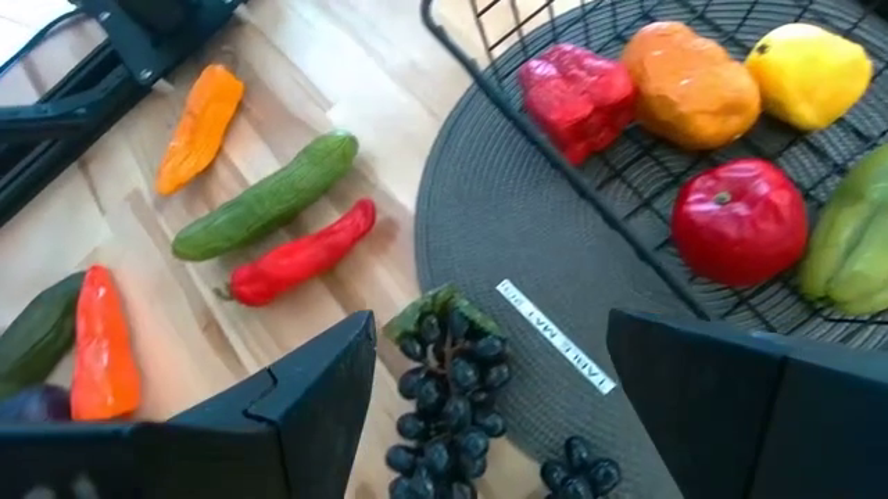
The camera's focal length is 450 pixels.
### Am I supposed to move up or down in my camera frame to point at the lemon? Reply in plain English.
Up, in its own frame.

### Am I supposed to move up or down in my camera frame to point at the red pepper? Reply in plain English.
Up, in its own frame.

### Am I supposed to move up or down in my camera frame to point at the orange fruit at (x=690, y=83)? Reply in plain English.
Up, in its own frame.

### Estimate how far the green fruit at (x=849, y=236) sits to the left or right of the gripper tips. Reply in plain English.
Roughly 18.7 cm right for the green fruit at (x=849, y=236).

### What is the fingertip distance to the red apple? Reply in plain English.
About 18.6 cm straight-line.

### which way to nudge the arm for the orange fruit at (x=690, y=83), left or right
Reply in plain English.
Going by the photo, right.

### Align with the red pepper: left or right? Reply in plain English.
Easy: right.

